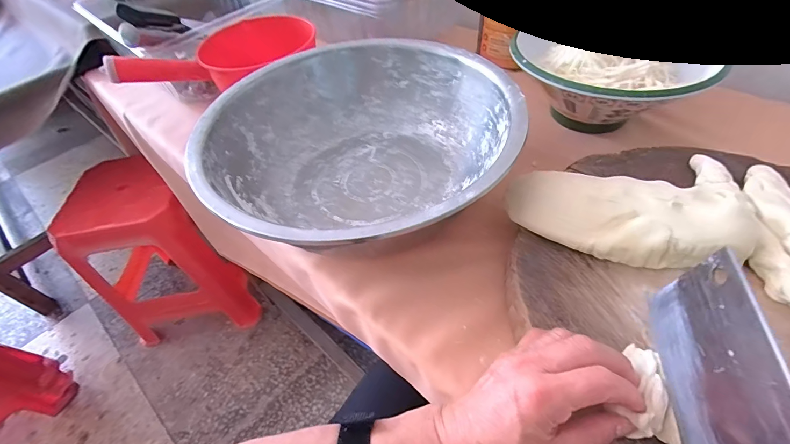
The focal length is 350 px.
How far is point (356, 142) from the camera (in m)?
0.356
